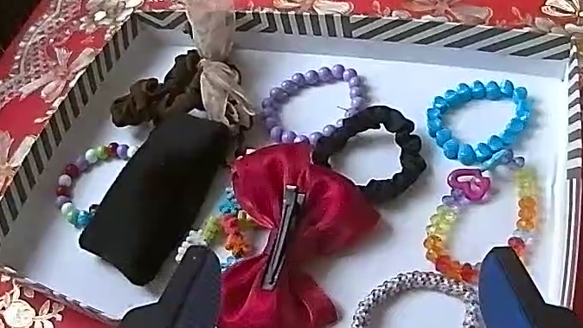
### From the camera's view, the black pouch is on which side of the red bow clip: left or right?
left

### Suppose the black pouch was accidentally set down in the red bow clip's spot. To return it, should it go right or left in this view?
left

